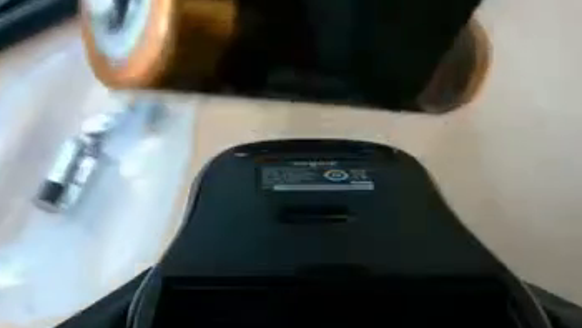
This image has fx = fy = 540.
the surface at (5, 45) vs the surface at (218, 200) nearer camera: the surface at (218, 200)
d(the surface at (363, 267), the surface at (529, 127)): 11.9 cm
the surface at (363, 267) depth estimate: 8.3 cm
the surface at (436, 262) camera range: 8.6 cm
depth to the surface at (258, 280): 8.0 cm
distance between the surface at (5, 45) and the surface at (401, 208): 46.6 cm
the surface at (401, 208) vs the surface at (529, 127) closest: the surface at (401, 208)
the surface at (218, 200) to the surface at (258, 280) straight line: 2.4 cm
